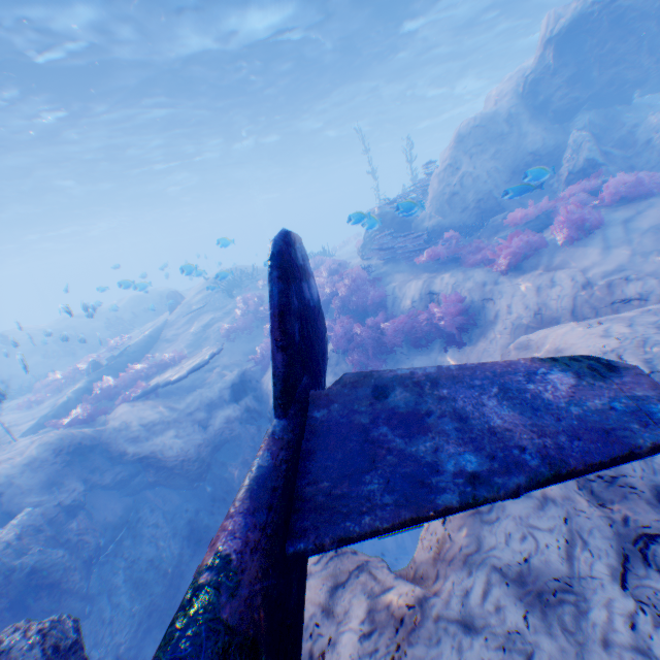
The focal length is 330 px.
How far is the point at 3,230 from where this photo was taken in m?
33.4

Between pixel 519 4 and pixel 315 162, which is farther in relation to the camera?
pixel 315 162

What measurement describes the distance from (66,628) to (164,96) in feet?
73.5

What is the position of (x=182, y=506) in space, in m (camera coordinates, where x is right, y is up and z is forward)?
(-4.60, -5.50, 10.26)

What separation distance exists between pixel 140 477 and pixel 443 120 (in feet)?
163

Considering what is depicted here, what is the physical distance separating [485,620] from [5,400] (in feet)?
76.6

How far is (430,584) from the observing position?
2688 mm

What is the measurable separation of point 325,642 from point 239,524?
55.6 inches

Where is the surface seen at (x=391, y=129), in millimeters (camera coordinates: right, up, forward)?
(7310, 23895, 39312)

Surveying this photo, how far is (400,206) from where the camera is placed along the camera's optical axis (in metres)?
8.95

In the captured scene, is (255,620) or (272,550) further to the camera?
(272,550)

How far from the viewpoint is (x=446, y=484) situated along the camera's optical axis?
6.39ft

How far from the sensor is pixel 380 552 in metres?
12.6

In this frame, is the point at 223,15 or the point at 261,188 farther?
the point at 261,188

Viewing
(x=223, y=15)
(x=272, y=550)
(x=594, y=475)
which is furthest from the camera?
(x=223, y=15)

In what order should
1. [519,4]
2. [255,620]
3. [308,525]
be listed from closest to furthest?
[255,620], [308,525], [519,4]

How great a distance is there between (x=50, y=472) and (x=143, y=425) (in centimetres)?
221

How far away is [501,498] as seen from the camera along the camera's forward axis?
1.84 m

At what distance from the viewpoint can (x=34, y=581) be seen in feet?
20.8

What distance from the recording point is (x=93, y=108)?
17062mm

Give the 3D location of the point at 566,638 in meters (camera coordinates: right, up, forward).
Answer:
(1.53, -1.99, 2.13)

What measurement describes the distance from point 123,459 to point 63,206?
33754mm

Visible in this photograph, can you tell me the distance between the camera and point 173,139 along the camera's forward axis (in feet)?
78.2
